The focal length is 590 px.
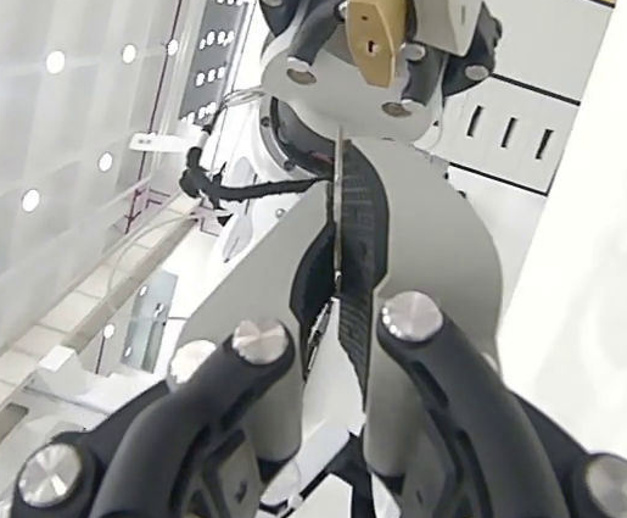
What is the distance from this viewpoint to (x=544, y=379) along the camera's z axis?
0.480m

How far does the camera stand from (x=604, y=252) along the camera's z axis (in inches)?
16.82

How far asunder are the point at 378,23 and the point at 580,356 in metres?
0.365

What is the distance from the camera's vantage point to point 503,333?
0.586 metres

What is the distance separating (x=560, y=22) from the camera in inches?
77.78

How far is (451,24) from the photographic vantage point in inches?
6.05

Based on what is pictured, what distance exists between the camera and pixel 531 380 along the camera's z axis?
501mm

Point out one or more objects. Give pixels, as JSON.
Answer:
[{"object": "key", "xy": [340, 216]}]

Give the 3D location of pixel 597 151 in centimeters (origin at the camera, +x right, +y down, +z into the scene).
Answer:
(23.4, -8.9, 46.8)

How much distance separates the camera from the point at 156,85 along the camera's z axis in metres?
6.545

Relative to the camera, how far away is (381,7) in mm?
136

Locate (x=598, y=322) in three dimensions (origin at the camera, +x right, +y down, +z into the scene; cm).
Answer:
(20.1, 4.2, 41.7)
